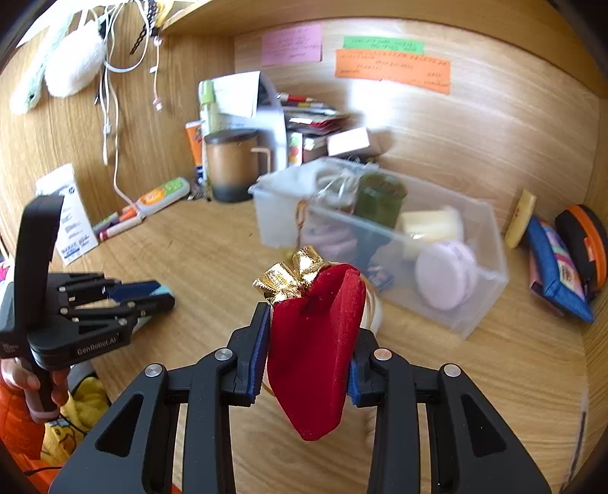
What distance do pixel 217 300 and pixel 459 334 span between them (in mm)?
234

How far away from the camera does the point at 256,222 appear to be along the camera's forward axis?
1.078ft

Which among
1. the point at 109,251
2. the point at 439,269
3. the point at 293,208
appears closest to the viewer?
the point at 439,269

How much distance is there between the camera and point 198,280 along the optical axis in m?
0.236

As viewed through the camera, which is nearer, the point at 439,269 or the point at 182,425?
the point at 182,425

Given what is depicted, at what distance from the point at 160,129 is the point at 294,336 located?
0.468 metres

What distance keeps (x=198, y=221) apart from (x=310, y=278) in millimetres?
272

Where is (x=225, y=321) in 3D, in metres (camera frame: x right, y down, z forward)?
(-0.066, 0.061, 0.195)

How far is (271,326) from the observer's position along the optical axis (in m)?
0.105

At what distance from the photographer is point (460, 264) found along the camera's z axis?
0.143 metres

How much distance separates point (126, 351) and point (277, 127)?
36.2cm

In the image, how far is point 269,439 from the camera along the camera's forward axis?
0.117 metres

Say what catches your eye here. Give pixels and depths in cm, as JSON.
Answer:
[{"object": "red velvet pouch", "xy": [315, 346], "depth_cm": 9.2}]

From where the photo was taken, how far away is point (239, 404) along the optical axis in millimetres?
65

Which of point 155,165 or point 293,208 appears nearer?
point 293,208

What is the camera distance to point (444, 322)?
18.0cm

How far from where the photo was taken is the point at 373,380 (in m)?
0.069

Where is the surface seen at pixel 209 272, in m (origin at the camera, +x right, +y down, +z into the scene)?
(-0.100, 0.021, 0.246)
